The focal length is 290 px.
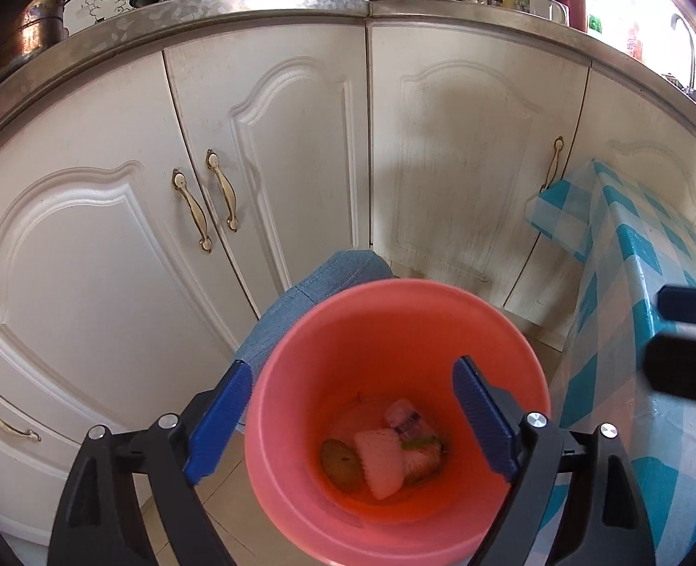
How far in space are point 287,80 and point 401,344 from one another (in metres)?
0.39

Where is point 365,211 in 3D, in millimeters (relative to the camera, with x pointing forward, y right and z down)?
(726, 46, -186)

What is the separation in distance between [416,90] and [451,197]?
0.792 feet

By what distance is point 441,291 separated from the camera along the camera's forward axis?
8.78 inches

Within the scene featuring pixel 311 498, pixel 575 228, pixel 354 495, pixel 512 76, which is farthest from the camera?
pixel 575 228

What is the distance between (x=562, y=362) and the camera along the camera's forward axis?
24.9 cm

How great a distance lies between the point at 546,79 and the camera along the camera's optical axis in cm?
28.5

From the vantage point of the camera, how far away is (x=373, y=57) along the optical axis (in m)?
0.43

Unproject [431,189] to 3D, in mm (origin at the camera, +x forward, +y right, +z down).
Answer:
(586, 185, -207)

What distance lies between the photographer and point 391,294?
0.23 metres

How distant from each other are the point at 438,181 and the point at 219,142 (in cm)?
44.3

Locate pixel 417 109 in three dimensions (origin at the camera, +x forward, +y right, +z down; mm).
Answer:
(472, 135, -343)

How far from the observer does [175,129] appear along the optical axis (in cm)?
24.3

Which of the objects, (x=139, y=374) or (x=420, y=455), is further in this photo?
(x=139, y=374)

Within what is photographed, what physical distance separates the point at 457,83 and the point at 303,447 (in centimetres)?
59.0

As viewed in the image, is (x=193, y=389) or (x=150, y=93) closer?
(x=150, y=93)

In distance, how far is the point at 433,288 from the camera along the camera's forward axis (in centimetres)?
22.4

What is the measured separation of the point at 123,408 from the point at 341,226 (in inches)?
22.84

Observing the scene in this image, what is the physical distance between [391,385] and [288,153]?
375mm

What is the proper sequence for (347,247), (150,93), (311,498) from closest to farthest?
1. (311,498)
2. (150,93)
3. (347,247)

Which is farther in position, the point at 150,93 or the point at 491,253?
the point at 491,253

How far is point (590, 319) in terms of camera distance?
0.20 meters

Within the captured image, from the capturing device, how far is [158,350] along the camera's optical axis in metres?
0.34
